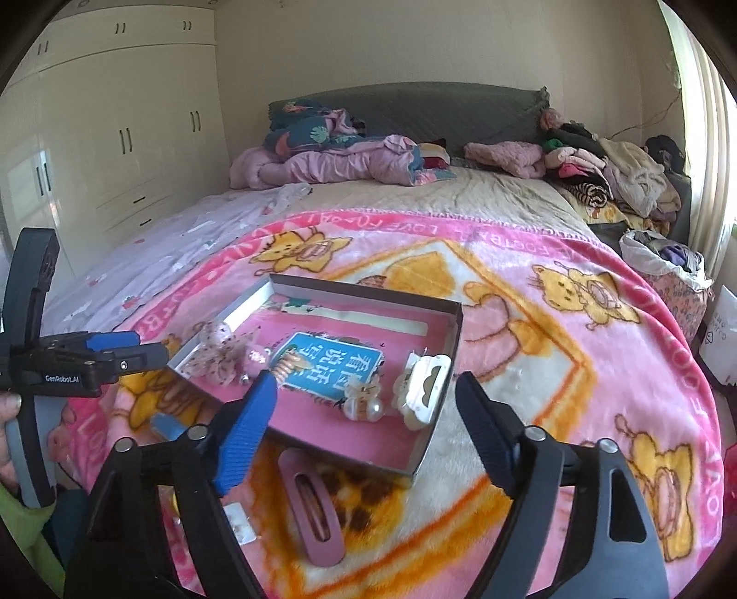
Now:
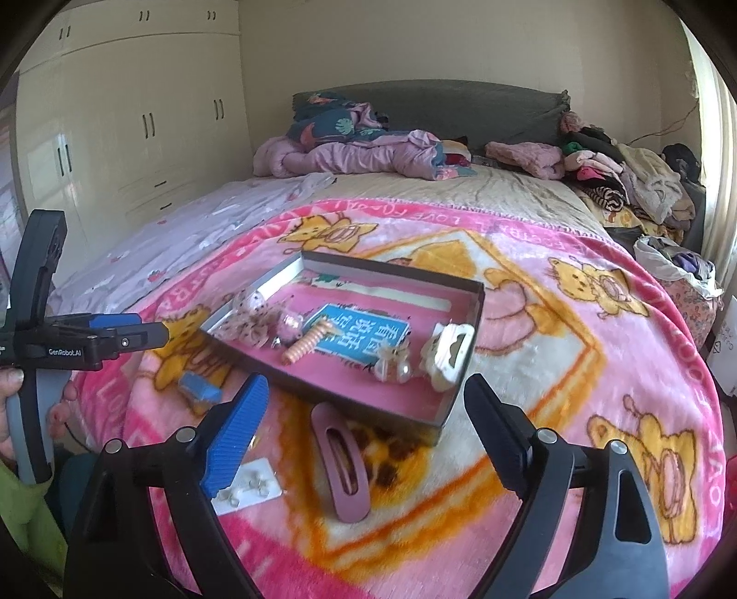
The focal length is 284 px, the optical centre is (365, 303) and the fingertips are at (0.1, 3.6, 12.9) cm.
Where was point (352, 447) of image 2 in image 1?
[322, 494]
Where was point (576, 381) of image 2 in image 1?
[563, 406]
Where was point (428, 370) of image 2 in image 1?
[400, 409]
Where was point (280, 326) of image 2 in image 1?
[247, 362]
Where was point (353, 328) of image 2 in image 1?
[322, 360]
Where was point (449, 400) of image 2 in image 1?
[424, 440]
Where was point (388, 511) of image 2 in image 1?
[363, 555]
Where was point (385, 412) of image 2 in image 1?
[353, 458]
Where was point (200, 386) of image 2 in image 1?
[169, 428]
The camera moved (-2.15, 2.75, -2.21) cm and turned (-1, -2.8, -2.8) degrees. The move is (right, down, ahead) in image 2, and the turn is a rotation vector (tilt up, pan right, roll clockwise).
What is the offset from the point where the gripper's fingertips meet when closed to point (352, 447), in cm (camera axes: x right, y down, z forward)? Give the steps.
Same point in image 1: (322, 494)
Lens distortion: too large to triangulate
Depth by eye ≈ 21.2 cm
Right of the camera ≈ -1.1 cm
Down from the camera ≈ 11.9 cm
Offset = (right, down, depth) - fingertips = (-1.1, 11.9, 21.2) - (0.1, 3.6, 12.9) = (-1.2, 8.3, 8.3) cm
Is that point where the fingertips would close? no
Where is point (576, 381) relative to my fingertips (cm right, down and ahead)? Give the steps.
Same point in image 1: (563, 406)
Lens distortion: too large to triangulate
Depth by eye ≈ 24.4 cm
Right of the camera ≈ 23.6 cm
Down from the camera ≈ 8.8 cm
Offset = (right, down, depth) - fingertips = (23.6, 8.8, 24.4) - (0.1, 3.6, 12.9) = (23.5, 5.2, 11.5) cm
Is that point where the fingertips would close? no
